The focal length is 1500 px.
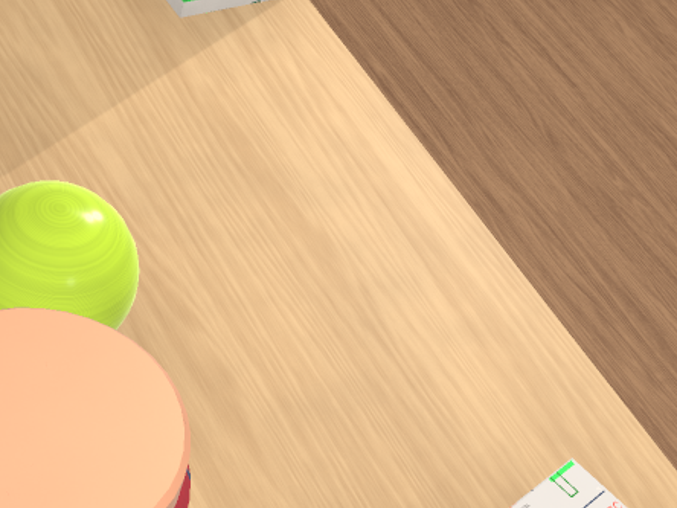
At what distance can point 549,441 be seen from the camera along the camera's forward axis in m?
0.603

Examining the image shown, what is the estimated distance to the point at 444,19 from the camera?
2357 millimetres

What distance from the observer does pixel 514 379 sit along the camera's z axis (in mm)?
621

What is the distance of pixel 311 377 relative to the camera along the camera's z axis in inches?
23.36

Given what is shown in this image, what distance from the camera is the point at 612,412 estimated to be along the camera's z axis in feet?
2.043
